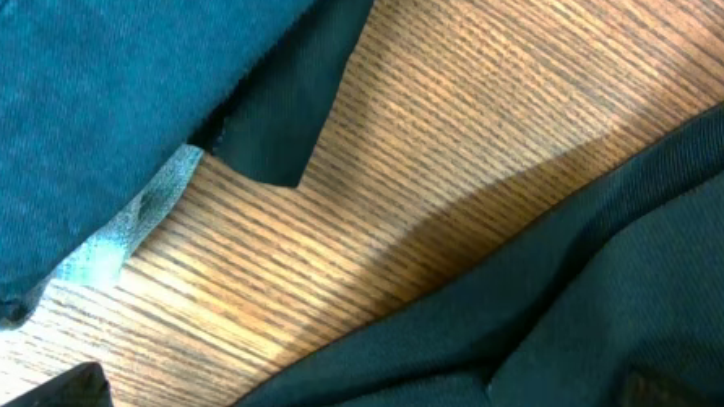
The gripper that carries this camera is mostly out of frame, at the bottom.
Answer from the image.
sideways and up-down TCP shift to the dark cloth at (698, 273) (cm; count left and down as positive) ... (-8, +0)
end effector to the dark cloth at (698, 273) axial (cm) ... 4
